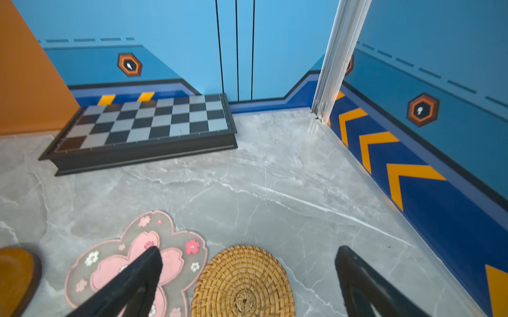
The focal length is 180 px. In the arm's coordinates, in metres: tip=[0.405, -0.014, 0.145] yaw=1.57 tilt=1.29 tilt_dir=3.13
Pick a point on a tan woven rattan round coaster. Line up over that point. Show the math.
Tan woven rattan round coaster: at (242, 286)
Spot straight below the gripper: (245, 305)
Gap right in the picture ≈ -0.003 m
Gap up in the picture ≈ 0.016 m
Picture right, in the arm's axes = (cos(yaw), sin(yaw)) = (cos(1.57), sin(1.57)) = (0.001, 1.000)
Picture up, in the arm's axes = (-sin(yaw), cos(yaw)) = (-1.000, 0.001)
Move = gap right × picture right + gap up × picture up = -0.003 × (0.001, 1.000) + 0.016 × (-1.000, 0.001) = (-0.016, -0.003) m
New position = tip + move = (0.405, -0.014) + (-0.016, -0.003) = (0.389, -0.017) m
Length of the move = √((-0.016)² + (-0.003)²) = 0.016 m
Lined up before moving (within 0.02 m)? 0.016 < 0.02, so yes
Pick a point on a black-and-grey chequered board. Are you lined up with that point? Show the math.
Black-and-grey chequered board: at (117, 123)
Spot straight below the gripper: (245, 305)
Gap right in the picture ≈ -0.247 m
Gap up in the picture ≈ 0.260 m
Picture right, in the arm's axes = (cos(yaw), sin(yaw)) = (cos(1.57), sin(1.57)) = (0.001, 1.000)
Picture up, in the arm's axes = (-sin(yaw), cos(yaw)) = (-1.000, 0.001)
Move = gap right × picture right + gap up × picture up = -0.247 × (0.001, 1.000) + 0.260 × (-1.000, 0.001) = (-0.260, -0.247) m
New position = tip + move = (0.405, -0.014) + (-0.260, -0.247) = (0.145, -0.261) m
Length of the move = √((-0.260)² + (-0.247)²) = 0.359 m
Lined up (within 0.02 m)? 0.359 ≥ 0.02, so no
